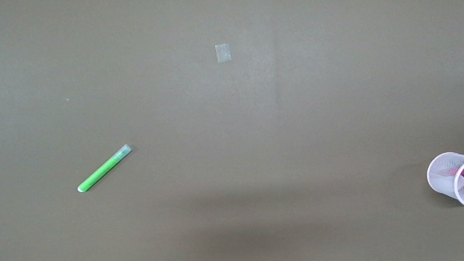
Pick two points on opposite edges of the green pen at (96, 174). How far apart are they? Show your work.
Real size ≈ 13.6 cm
Edge pixels: (79, 191), (129, 146)
Size in the image = √((129 - 79)² + (191 - 146)²) = 67 px
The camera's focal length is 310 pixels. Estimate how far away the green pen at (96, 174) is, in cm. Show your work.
Depth = focal length · real size / size in the image = 310 · 13.6 / 67 = 62.9 cm
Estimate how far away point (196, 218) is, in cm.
62.0
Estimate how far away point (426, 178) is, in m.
0.60
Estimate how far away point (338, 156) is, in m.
0.59
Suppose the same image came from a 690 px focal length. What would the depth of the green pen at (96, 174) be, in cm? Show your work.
Depth = focal length · real size / size in the image = 690 · 13.6 / 67 = 140.1 cm
